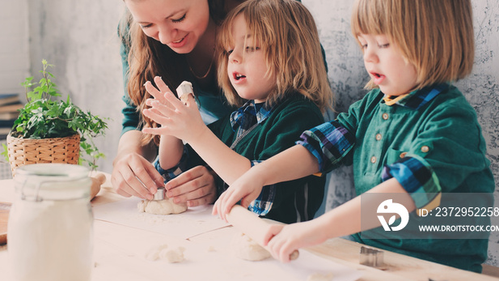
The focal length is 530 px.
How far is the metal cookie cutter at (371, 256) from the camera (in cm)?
89.6
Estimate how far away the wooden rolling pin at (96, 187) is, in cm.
128.9
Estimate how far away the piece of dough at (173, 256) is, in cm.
89.9
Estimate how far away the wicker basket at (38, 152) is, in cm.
129.2
